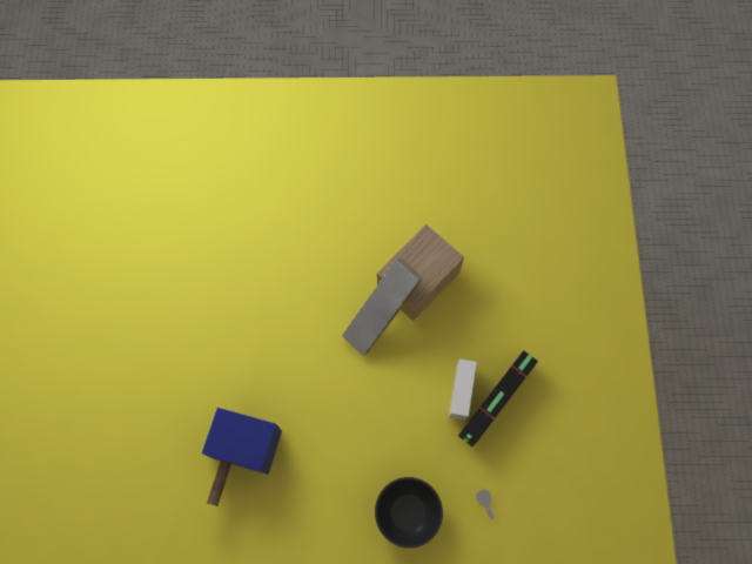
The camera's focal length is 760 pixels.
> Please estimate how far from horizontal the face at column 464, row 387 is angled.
0°.
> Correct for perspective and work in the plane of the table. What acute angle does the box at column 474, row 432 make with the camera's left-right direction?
51°.
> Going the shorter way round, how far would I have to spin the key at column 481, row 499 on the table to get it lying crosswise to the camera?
71°.
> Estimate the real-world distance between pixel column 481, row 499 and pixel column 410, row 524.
0.100 m.
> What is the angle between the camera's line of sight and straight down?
19°.
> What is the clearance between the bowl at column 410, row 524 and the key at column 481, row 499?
0.055 m.
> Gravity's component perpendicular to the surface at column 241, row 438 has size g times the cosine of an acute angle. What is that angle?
0°.
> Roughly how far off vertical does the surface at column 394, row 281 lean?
49°.
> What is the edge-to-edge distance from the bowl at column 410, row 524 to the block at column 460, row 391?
0.095 m.
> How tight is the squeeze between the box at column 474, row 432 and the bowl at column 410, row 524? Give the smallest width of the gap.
0.079 m.
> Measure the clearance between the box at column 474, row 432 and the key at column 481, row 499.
0.057 m.
